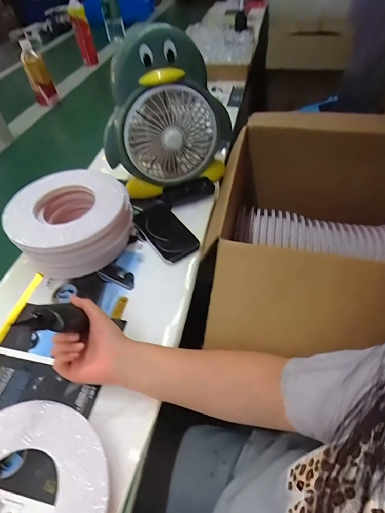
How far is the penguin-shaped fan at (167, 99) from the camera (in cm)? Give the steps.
Endpoints: (158, 22), (158, 195)
Physical size ~ 34.5 cm
Size in pixels = 195 - 22 = 173 px
Focal length ~ 300 px
Depth = focal length * physical size / size in pixels = 300 * 34.5 / 173 = 59.8 cm
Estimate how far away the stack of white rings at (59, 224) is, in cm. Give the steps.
Endpoints: (1, 223), (133, 223)
Physical size ~ 23.3 cm
Size in pixels = 133 - 1 = 132 px
Depth = focal length * physical size / size in pixels = 300 * 23.3 / 132 = 53.0 cm
